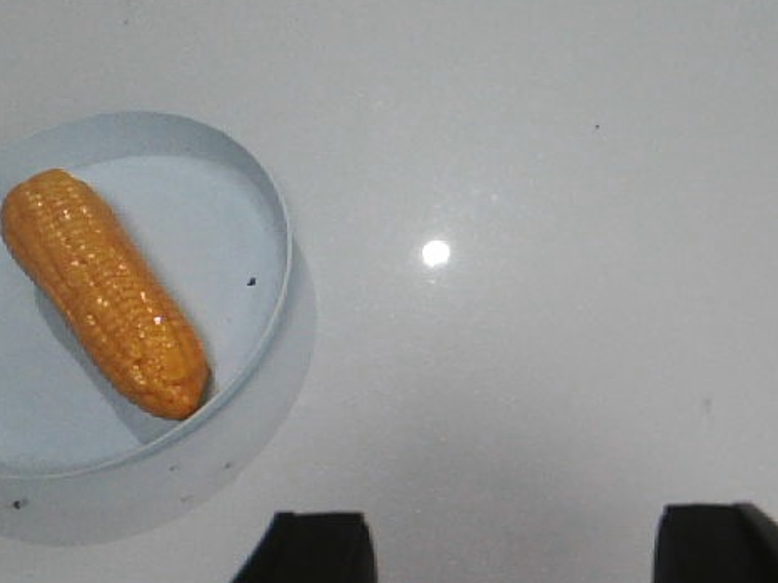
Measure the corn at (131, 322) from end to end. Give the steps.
Actual span ≈ 12.7 cm
Endpoints: (23, 182), (196, 407)
Span in pixels = √((196 − 23)² + (407 − 182)²) = 284 px
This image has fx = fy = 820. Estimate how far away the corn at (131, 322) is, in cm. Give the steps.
Distance = focal length × actual span ÷ span in pixels = 820 × 12.7 ÷ 284 = 36.7 cm
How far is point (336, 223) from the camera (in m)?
0.393
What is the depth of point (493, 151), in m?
0.405
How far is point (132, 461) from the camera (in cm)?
34.9
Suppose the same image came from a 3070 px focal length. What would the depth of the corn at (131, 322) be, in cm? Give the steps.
Distance = focal length × actual span ÷ span in pixels = 3070 × 12.7 ÷ 284 = 137.3 cm
